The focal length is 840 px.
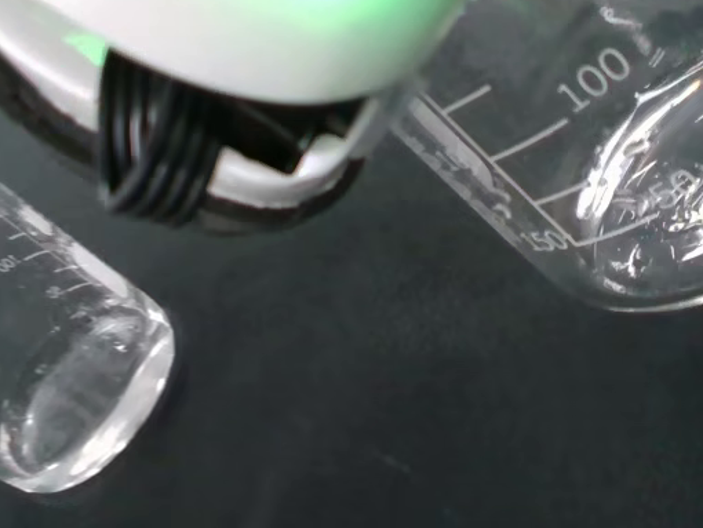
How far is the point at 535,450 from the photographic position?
0.538ft

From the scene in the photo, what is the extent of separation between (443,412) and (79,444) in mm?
109

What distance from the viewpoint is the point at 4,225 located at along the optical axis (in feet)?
0.716

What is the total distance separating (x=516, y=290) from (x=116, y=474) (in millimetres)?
120

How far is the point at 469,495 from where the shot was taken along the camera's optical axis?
166mm

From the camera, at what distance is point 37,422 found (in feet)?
0.755

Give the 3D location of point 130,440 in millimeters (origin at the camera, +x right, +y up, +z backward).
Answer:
(-61, -49, -237)

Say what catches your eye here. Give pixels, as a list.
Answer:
- beaker (644, 149)

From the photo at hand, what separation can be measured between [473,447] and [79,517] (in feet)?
0.384

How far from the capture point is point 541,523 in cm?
15.5

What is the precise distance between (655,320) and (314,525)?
0.083 m

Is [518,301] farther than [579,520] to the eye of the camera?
Yes

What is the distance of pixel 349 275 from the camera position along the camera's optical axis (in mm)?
227

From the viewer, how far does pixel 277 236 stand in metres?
0.256

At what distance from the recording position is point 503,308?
0.621ft

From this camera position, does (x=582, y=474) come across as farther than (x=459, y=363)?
No

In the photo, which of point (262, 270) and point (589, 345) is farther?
point (262, 270)

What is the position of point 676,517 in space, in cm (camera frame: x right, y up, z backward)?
(5.4, -4.2, -14.2)
